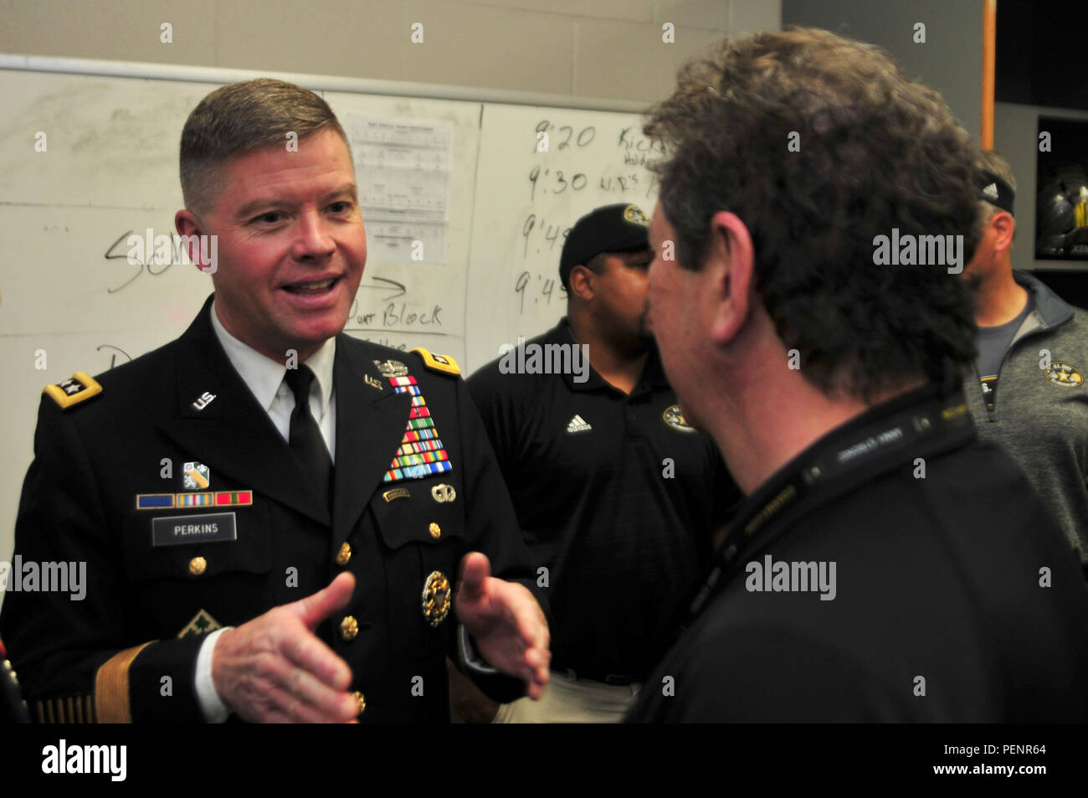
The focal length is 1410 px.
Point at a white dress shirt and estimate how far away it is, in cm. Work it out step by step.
Pixel: (281, 416)
Edges: (206, 720), (326, 341)
Apparent size = √((326 - 206)² + (720 - 341)²) = 398 px
True size ≈ 40.8 cm
Distance = focal length · true size / apparent size = 1410 · 40.8 / 398 = 144.5 cm
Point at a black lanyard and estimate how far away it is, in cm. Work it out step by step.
Pixel: (836, 475)
Edges: (673, 640), (960, 390)
Apparent size = √((960 - 673)² + (640 - 390)²) = 381 px
True size ≈ 29.4 cm
Distance = focal length · true size / apparent size = 1410 · 29.4 / 381 = 108.8 cm
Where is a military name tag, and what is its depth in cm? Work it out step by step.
Pixel: (192, 529)
Edges: (151, 532), (235, 527)
Apparent size = √((235 - 151)² + (532 - 527)²) = 84 px
True size ≈ 8.3 cm
Distance = focal length · true size / apparent size = 1410 · 8.3 / 84 = 139.3 cm
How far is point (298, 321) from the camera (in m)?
1.417
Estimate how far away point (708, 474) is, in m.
2.030
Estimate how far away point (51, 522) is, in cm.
134.3
